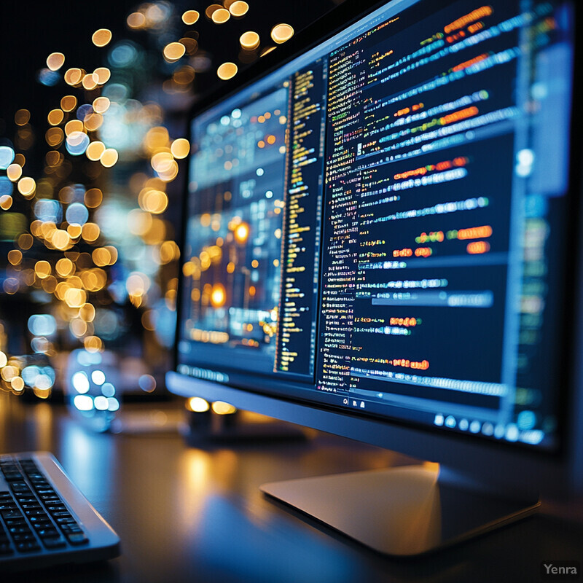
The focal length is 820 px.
From this vantage point, how far off is the monitor stand at (x=398, y=508)? Answer in a sentence.
From the lens, the monitor stand at (x=398, y=508) is about 68.9 centimeters away.
From this vantage point, how far off is the spot at (x=271, y=130)? Answer in a sentence.
From the lens, the spot at (x=271, y=130) is about 81.1 centimeters away.
From this vantage point, how far off is the spot at (x=355, y=362)? Answer in a sentence.
From the lens, the spot at (x=355, y=362) is about 67.2 centimeters away.
From this vantage point, how far off is the spot at (x=226, y=360)? Answer in a sentence.
From the lens, the spot at (x=226, y=360) is about 85.6 centimeters away.
From this vantage point, how far off is the spot at (x=580, y=463)? Answer in a sentence.
From the lens, the spot at (x=580, y=463) is about 52.1 centimeters away.
How far do you reckon the spot at (x=271, y=130) is from the monitor stand at (x=398, y=508)? Reply in plain English.
Straight-line distance, the spot at (x=271, y=130) to the monitor stand at (x=398, y=508): 37.7 centimeters.
